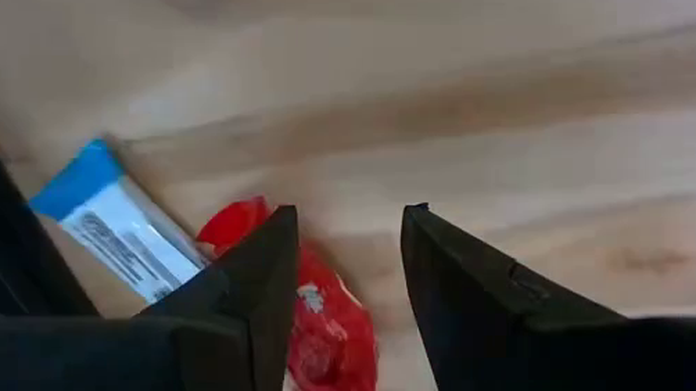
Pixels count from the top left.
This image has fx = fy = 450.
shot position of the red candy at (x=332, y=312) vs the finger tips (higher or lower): lower
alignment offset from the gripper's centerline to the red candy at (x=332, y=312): left: 4 mm, down: 36 mm
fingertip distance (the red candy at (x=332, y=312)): 38 mm
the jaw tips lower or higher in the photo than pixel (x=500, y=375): higher
